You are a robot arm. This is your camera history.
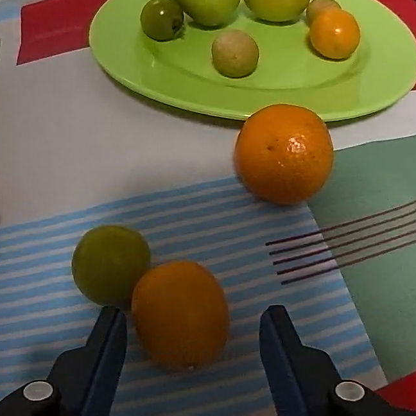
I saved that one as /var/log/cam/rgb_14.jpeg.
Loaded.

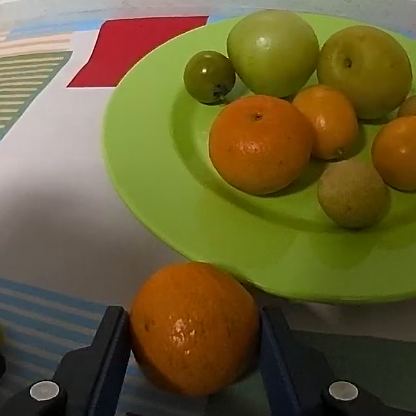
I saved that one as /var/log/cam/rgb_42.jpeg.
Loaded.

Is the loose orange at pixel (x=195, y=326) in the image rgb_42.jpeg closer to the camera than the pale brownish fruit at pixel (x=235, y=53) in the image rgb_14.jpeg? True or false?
true
